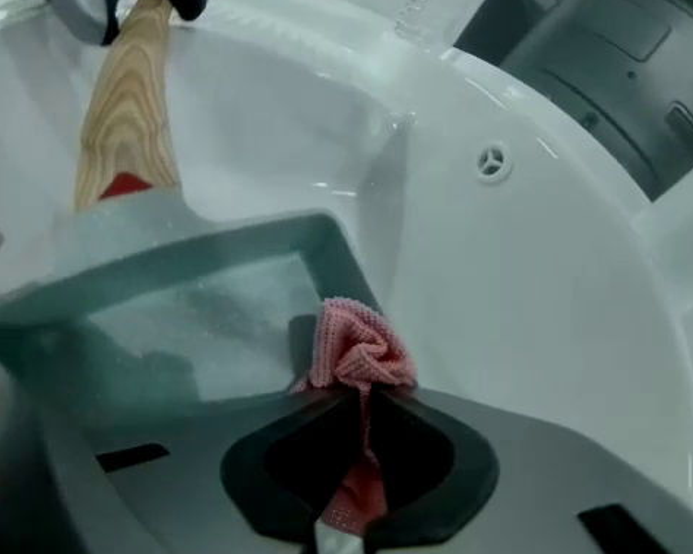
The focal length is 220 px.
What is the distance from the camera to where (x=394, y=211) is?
166 mm

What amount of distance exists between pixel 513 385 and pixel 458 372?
0.102 ft

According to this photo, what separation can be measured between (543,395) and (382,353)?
7.7cm

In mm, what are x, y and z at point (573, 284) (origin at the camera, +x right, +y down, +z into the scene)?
(93, 3, 64)

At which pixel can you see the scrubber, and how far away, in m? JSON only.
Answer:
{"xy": [360, 347], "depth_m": 0.103}

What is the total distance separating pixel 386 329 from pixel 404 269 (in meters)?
0.059

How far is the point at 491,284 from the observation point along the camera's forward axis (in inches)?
3.83

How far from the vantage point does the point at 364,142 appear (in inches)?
6.76

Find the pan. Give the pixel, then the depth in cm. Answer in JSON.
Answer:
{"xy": [182, 317], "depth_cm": 8.6}

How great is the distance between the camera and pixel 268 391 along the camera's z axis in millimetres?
96

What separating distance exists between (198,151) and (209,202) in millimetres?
45

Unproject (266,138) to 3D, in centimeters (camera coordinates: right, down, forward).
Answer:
(-6.4, -10.8, 15.2)

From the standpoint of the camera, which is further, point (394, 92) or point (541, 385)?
point (394, 92)

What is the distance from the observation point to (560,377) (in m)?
0.062

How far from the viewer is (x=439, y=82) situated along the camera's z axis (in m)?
0.133

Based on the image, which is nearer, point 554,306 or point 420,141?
point 554,306

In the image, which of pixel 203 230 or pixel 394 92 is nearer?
pixel 203 230

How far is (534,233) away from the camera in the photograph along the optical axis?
0.081 meters

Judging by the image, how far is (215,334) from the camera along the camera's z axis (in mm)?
92
